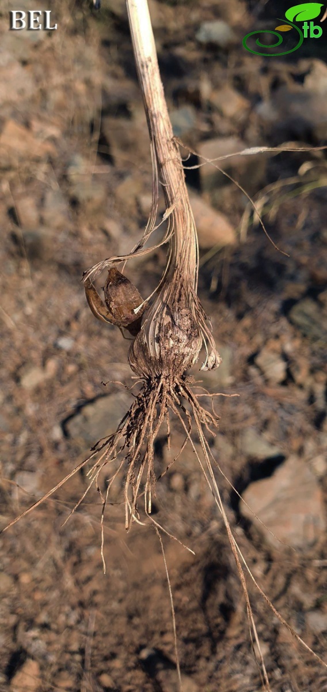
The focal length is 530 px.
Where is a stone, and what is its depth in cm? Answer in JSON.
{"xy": [288, 506], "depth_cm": 35.6}
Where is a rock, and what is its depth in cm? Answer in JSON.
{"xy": [97, 418], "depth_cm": 40.6}
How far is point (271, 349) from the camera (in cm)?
42.9
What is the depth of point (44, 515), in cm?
36.8
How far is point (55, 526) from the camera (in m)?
0.36
